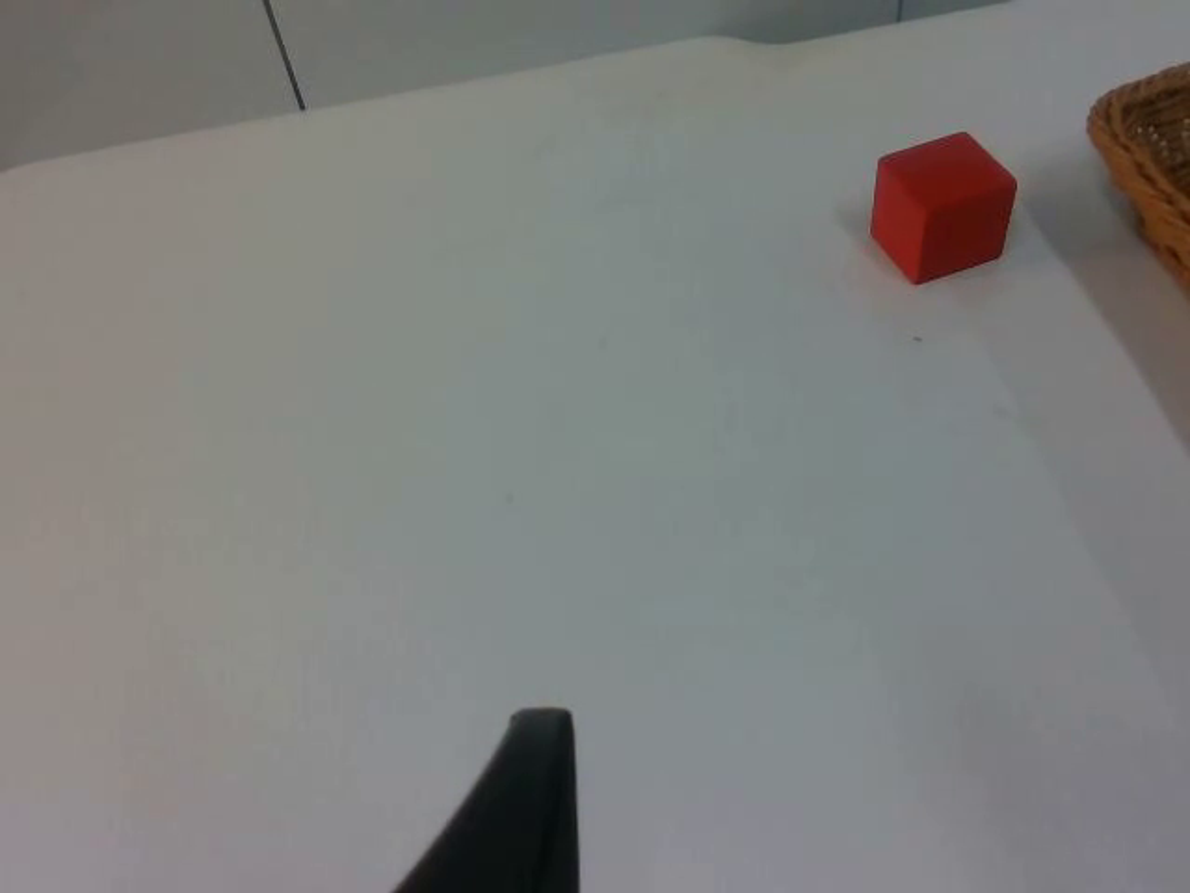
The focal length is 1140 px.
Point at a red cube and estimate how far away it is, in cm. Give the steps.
Pixel: (943, 194)
Edge pixels: (871, 229), (1016, 183)
Apparent size = √((1016 − 871)² + (229 − 183)²) = 152 px
Physical size ≈ 7.4 cm
Distance from the camera = focal length × physical size / apparent size = 1140 × 7.4 / 152 = 55.5 cm
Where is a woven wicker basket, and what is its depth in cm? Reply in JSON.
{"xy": [1138, 125], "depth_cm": 56.5}
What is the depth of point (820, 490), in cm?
49.8
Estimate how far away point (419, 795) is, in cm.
42.1
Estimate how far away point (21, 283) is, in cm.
64.2
